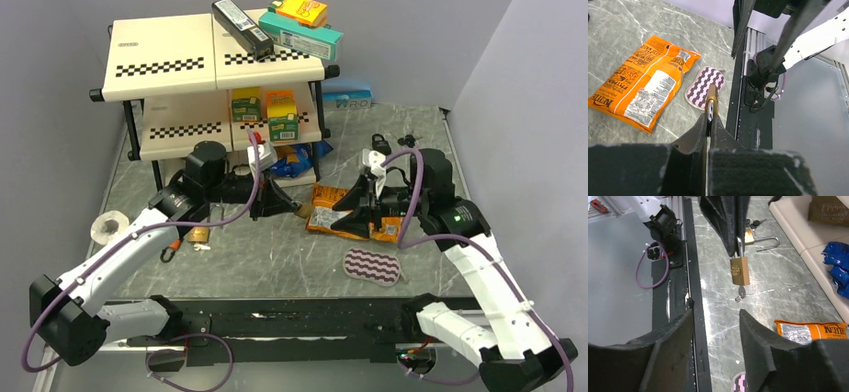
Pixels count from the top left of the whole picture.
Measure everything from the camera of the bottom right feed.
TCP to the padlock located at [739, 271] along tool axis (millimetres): 52
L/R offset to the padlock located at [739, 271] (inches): 1.0 right
